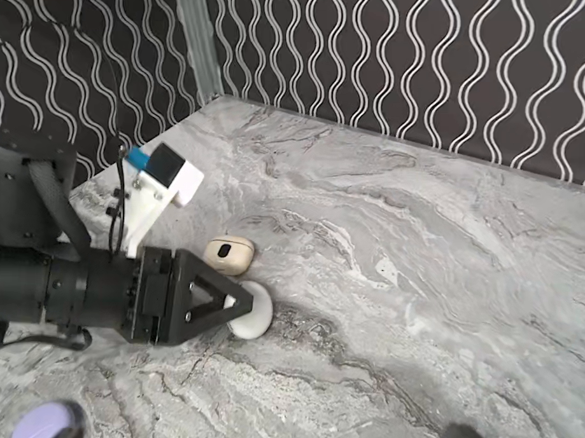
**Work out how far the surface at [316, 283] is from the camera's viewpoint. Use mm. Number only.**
451

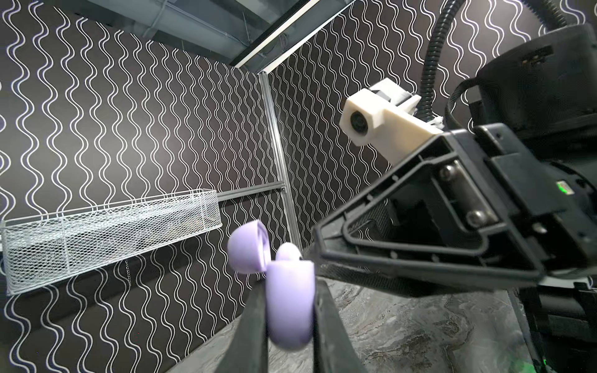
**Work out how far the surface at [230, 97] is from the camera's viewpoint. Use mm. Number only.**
932

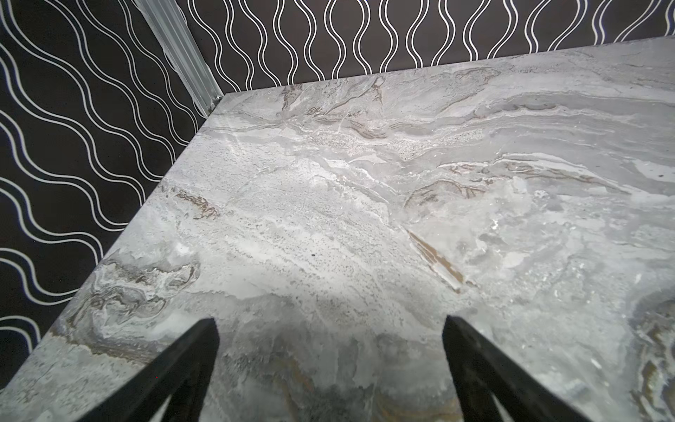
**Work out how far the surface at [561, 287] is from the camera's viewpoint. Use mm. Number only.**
142

